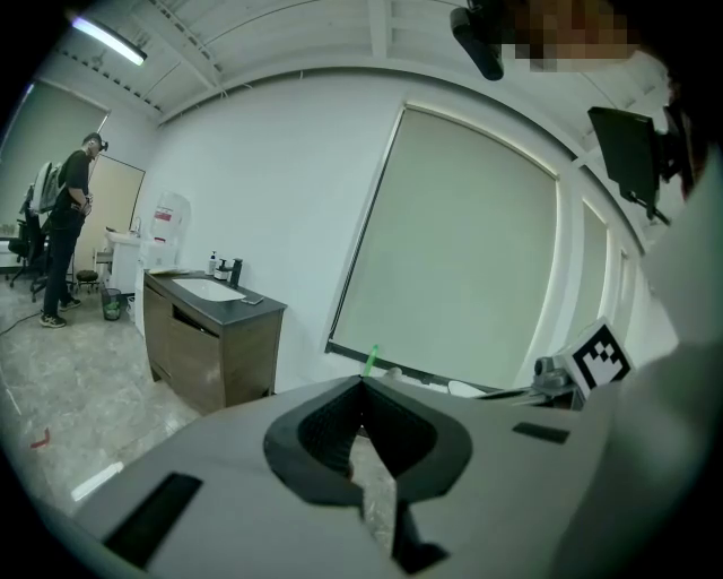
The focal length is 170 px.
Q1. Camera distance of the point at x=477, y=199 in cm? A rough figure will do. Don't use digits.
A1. one hundred one centimetres

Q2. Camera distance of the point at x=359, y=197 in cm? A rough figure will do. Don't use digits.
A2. ninety centimetres

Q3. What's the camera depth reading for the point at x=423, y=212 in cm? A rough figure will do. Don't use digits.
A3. one hundred six centimetres

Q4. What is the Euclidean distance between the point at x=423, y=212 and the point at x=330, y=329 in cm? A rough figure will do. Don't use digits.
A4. one hundred three centimetres

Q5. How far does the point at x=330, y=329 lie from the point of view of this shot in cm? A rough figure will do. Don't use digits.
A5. one hundred sixteen centimetres

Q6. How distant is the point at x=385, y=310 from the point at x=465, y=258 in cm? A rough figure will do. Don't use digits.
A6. sixty-six centimetres

